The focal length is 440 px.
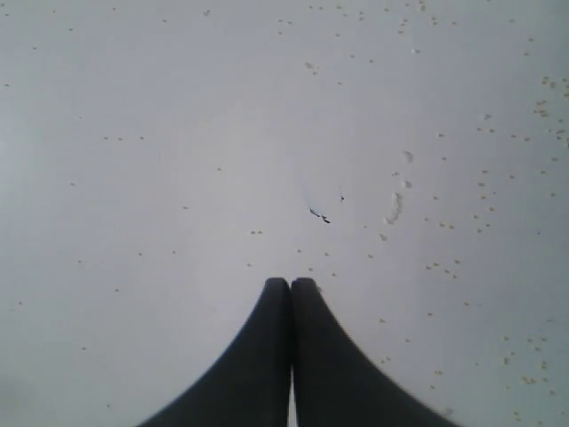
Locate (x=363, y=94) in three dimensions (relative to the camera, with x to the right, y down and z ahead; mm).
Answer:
(46, -57, 254)

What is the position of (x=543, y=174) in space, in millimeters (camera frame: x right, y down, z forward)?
(137, -10, 232)

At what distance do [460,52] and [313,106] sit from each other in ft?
0.280

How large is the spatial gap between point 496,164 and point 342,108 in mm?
89

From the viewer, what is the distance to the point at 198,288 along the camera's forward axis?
27.2 centimetres

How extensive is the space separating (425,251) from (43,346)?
254mm

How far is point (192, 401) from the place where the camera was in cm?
6.5

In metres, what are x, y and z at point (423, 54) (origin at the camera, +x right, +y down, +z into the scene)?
(0.079, -0.078, 0.248)

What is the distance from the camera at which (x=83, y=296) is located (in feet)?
0.950

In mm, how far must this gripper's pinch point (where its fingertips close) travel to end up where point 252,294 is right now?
149

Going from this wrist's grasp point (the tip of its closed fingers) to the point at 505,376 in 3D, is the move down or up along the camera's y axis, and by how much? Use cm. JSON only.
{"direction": "down", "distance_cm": 6.5}

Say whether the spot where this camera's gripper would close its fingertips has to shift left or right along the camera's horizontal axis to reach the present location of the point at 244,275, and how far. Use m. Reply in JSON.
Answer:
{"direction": "left", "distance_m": 0.025}

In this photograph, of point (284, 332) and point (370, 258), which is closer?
point (284, 332)

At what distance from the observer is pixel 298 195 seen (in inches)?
10.25

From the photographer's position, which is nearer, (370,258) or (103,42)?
(370,258)

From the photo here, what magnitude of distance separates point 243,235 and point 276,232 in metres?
0.021

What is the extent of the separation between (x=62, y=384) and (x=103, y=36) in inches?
9.09

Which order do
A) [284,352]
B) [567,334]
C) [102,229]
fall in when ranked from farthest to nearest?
[102,229] → [567,334] → [284,352]

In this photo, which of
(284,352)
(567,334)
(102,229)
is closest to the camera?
(284,352)

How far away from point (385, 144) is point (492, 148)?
0.056 m

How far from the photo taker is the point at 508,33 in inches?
9.38

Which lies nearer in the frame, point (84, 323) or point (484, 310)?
point (484, 310)

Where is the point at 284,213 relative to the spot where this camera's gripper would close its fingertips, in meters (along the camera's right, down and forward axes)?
(-0.001, -0.020, 0.142)

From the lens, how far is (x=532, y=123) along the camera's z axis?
23.4 centimetres

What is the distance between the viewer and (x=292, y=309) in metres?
0.096

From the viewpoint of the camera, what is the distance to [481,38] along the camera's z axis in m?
0.241

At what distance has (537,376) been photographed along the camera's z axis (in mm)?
230
